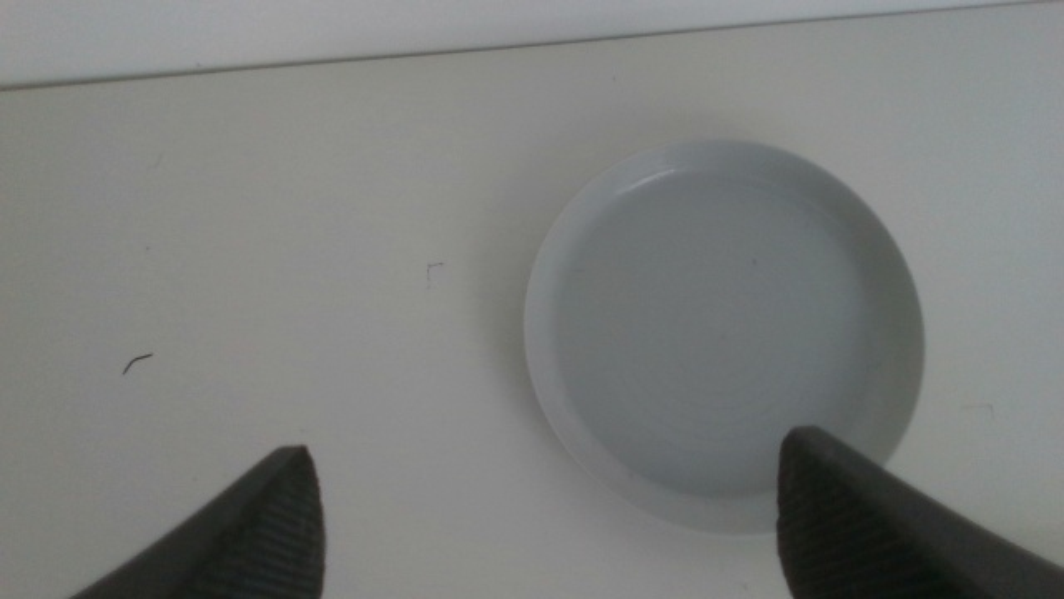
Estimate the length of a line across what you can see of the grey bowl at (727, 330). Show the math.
Actual span ~ 19.6 cm
Edge pixels: (555, 433), (886, 231)
Apparent span = sqrt((886 - 555)**2 + (433 - 231)**2) = 388 px
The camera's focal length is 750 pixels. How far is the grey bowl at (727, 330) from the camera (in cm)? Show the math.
Depth = focal length * actual span / apparent span = 750 * 19.6 / 388 = 37.9 cm
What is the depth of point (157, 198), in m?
0.392
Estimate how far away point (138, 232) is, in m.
0.387
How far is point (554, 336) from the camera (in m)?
0.369
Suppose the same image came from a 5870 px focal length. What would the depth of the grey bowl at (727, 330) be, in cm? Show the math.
Depth = focal length * actual span / apparent span = 5870 * 19.6 / 388 = 296.5 cm
